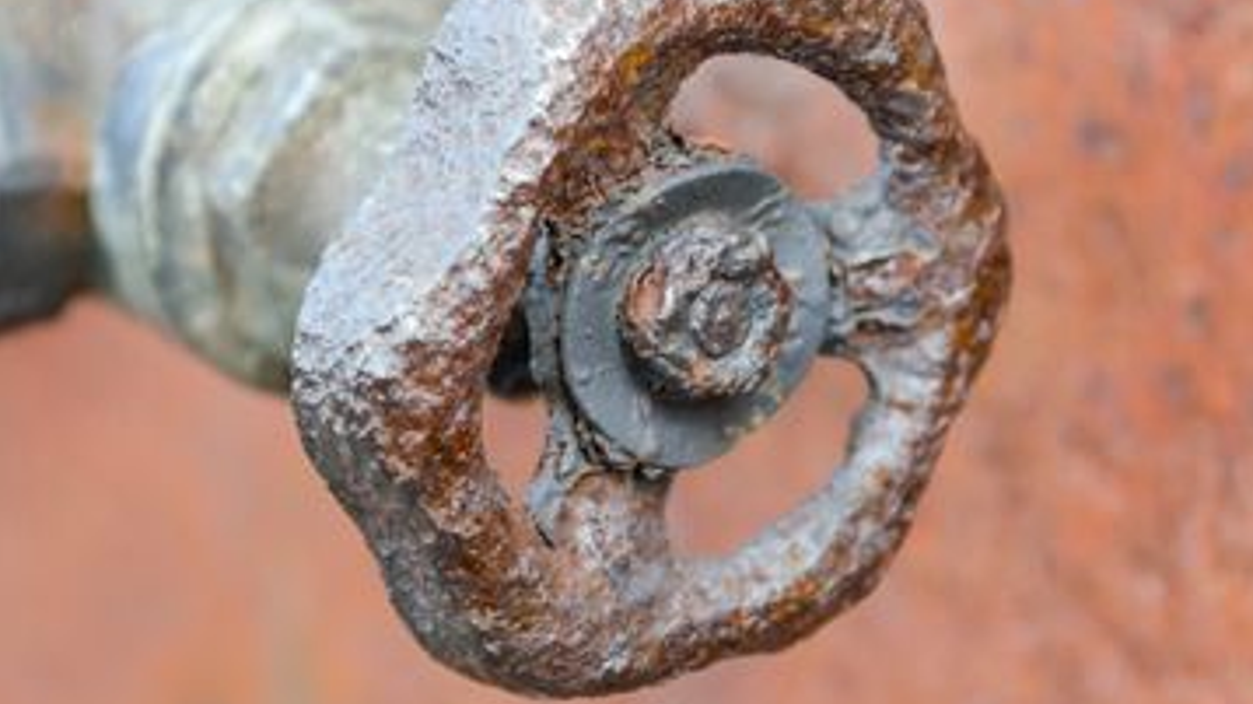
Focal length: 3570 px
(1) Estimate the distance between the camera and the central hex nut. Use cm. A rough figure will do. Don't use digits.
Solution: twenty-five centimetres
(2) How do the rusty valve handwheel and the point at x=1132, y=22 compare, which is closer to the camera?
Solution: the rusty valve handwheel
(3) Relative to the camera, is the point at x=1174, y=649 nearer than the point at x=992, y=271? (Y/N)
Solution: N
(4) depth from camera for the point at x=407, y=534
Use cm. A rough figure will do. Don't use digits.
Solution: twenty-four centimetres
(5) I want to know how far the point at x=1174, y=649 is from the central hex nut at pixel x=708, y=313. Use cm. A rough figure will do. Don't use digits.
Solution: nine centimetres
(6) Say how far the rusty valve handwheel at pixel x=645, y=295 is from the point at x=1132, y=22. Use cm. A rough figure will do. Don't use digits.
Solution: eight centimetres
